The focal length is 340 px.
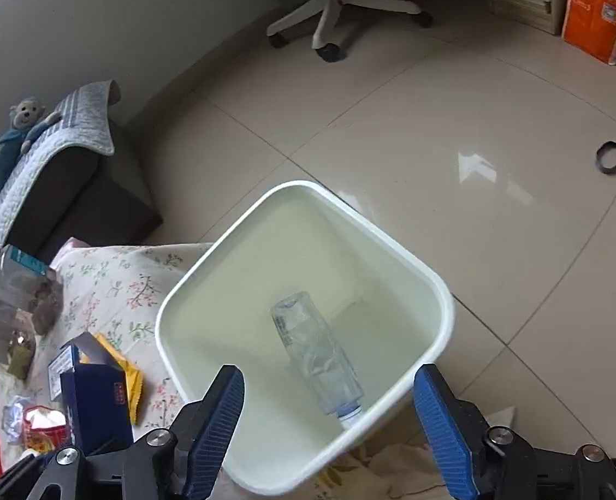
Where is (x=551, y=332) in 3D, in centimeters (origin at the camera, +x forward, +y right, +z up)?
(38.6, 35.4, -11.2)

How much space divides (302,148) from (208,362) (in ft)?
1.83

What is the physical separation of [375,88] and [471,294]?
0.57 m

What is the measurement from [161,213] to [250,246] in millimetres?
633

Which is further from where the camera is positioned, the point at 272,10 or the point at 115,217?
the point at 272,10

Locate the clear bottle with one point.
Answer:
(317, 355)

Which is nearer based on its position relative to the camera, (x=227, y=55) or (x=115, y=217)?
(x=115, y=217)

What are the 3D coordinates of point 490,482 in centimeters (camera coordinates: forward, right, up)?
(5.5, 4.1, -5.2)

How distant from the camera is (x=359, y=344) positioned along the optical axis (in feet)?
1.45

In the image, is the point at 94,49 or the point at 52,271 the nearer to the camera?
the point at 52,271

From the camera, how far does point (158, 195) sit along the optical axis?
3.030ft

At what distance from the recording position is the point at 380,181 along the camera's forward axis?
62.8cm

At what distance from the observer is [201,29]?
1070mm

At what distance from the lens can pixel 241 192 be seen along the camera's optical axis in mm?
766

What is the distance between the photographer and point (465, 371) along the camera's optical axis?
41.6 centimetres

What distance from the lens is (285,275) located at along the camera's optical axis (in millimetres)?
400

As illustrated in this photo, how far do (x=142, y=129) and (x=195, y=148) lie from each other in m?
0.44

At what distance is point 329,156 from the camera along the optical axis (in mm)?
712
